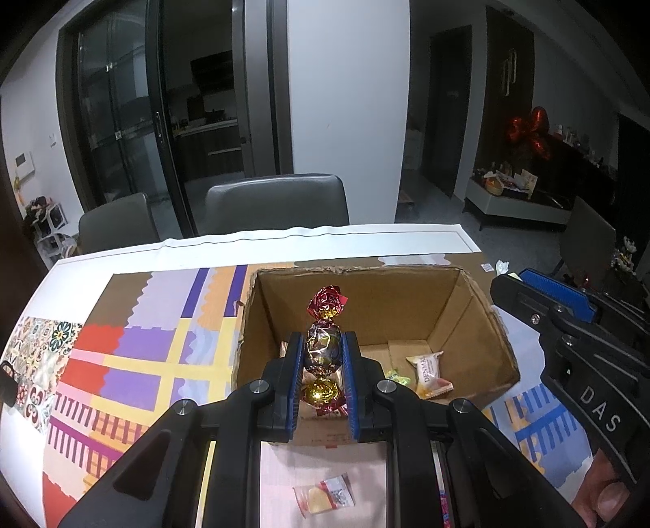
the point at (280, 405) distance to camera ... 73 millimetres
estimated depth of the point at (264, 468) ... 222 millimetres
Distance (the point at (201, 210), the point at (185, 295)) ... 2095 millimetres
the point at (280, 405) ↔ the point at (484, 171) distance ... 2514 millimetres
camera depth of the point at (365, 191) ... 1336 millimetres
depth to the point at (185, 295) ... 435 millimetres
